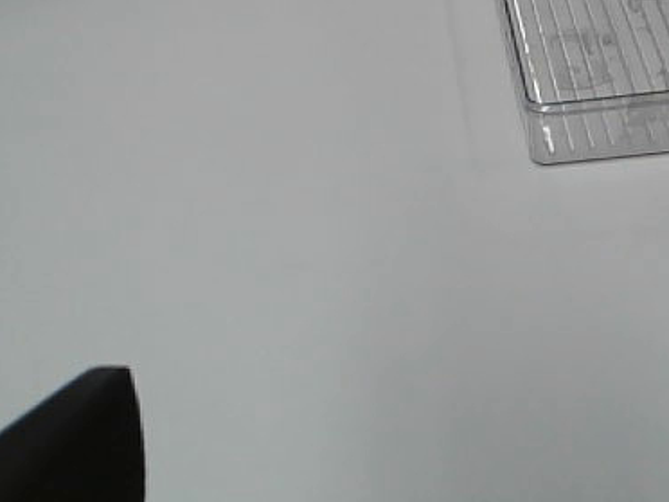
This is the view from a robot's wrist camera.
How far away does the point at x=2, y=182 sit from the point where this was shot?

0.505 meters.

How far away does the point at x=536, y=87 sit from the point where this was shot?

0.474 meters.

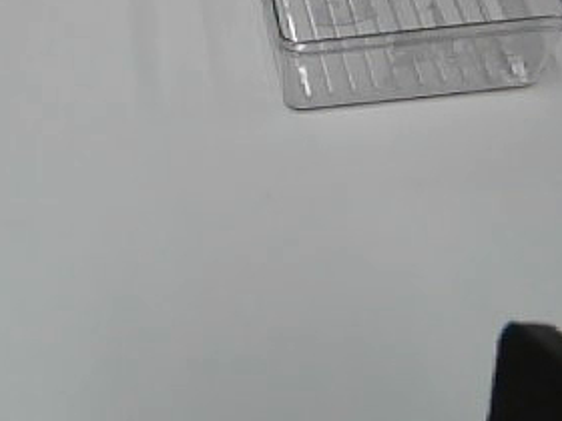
How far away does the point at x=428, y=373 sit from the point where this was shot?

0.396 meters.

How far away does the point at x=522, y=351 sit from the point where this was shot?

0.116 meters.

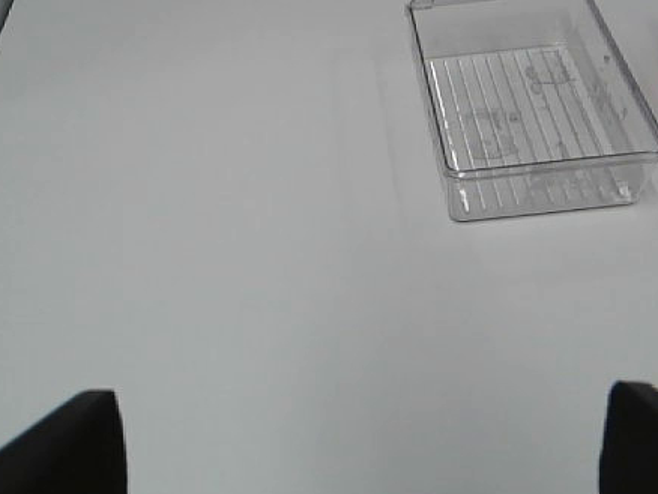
How far away does the point at x=14, y=63 sit from the point where this was shot?

0.622 meters.

How far away does the point at x=313, y=215 sit from the point where this was shot?

0.486 meters.

